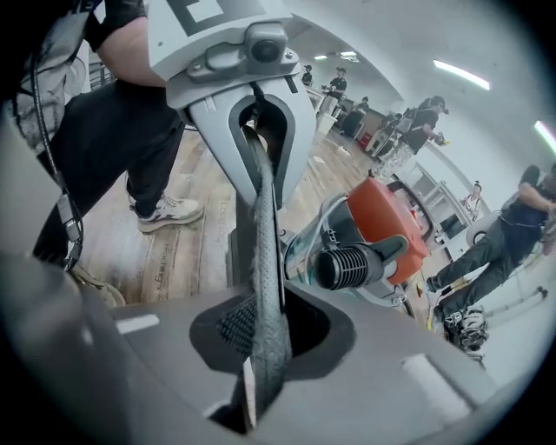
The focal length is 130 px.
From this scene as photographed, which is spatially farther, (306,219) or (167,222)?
(306,219)

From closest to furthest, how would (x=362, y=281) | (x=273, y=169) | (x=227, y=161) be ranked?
(x=227, y=161)
(x=273, y=169)
(x=362, y=281)

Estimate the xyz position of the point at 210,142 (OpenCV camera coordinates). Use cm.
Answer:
(-5.0, -5.7, 8.4)

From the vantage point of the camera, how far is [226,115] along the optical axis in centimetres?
8.0

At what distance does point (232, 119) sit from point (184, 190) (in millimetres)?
634

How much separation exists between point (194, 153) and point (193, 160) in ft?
0.29

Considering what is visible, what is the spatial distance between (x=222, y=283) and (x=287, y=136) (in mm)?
465

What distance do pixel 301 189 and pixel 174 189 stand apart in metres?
0.75

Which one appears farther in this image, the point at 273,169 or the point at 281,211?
the point at 281,211

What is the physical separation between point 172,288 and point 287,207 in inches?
24.95

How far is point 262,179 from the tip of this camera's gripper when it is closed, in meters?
0.09

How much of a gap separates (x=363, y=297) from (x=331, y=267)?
15.4cm

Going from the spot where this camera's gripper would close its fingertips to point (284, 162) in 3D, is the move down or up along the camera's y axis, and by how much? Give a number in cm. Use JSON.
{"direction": "up", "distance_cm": 9.8}

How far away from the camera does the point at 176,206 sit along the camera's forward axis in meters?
0.42

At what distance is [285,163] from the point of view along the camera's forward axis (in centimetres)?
10.5

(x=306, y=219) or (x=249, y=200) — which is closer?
(x=249, y=200)

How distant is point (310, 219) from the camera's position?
735 mm

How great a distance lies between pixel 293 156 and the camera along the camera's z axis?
0.10 m

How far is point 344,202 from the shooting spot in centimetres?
24.4

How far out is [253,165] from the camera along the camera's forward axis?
0.10 meters

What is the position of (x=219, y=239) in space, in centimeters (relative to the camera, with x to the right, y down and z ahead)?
(-23.1, 8.6, 48.9)

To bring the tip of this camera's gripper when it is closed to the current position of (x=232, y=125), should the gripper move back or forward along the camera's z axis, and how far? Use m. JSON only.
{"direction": "back", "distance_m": 0.022}

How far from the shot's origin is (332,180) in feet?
3.81

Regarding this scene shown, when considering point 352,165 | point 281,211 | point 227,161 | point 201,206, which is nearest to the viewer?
point 227,161

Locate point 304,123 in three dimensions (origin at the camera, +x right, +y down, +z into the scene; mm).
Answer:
(22, -79, 95)

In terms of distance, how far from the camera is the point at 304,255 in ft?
1.10

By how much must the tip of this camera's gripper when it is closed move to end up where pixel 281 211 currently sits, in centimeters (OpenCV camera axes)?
(2.8, -8.5, 58.5)
